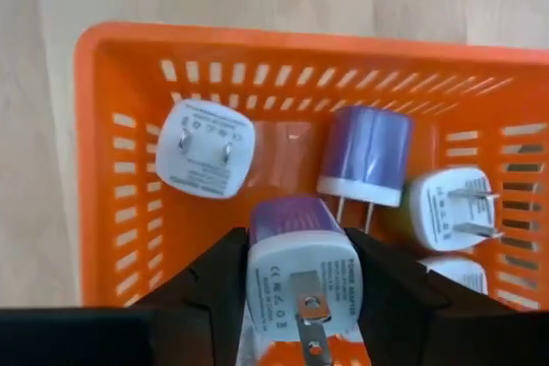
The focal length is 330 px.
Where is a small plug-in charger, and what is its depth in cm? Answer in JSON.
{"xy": [205, 143], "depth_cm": 11.1}
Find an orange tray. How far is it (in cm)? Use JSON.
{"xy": [492, 101], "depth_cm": 13.0}
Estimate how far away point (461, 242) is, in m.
0.130
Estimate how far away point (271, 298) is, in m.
0.082
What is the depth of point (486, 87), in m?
0.125
